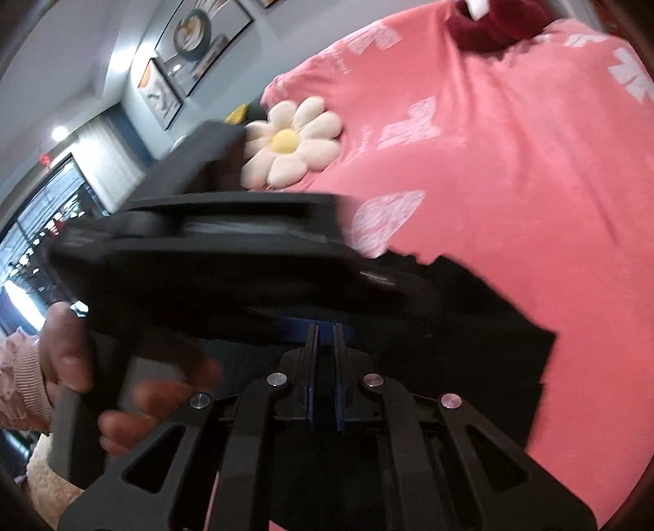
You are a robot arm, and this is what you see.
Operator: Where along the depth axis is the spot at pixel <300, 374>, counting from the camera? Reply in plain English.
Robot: Along the camera's viewing axis, the spot at pixel <300, 374> is 8.0 cm out.
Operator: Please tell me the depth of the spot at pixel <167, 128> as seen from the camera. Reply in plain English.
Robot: The scene depth at the spot at pixel <167, 128> is 187.5 cm.
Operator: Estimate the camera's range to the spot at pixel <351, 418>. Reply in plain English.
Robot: Measured from the camera, the spot at pixel <351, 418> is 6.1 cm away.
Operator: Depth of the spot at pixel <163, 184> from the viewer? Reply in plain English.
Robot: Seen from the camera, the spot at pixel <163, 184> lies at a depth of 8.0 cm.
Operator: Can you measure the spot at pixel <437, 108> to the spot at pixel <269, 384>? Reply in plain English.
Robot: The spot at pixel <269, 384> lies at a distance from the spot at pixel <437, 108> of about 83.8 cm.
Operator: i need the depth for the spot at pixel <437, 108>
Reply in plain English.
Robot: Seen from the camera, the spot at pixel <437, 108> lies at a depth of 61.6 cm.
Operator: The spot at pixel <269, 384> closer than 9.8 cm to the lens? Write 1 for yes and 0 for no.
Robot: 1
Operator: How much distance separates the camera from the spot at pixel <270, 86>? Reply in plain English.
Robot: From the lens, the spot at pixel <270, 86> is about 108.3 cm away.
